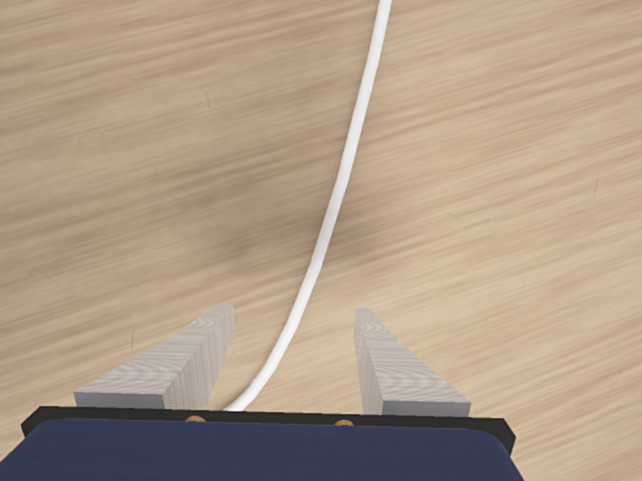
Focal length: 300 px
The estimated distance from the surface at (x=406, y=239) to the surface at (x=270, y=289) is 8.6 cm.
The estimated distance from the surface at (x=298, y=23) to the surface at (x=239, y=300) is 15.7 cm.
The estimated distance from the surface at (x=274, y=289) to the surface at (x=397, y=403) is 11.1 cm.
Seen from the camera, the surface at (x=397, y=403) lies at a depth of 7.3 cm.
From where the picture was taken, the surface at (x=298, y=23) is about 16.3 cm away.
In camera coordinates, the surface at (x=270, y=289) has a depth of 17.3 cm.
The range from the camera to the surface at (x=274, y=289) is 17.4 cm.
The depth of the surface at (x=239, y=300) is 17.2 cm.
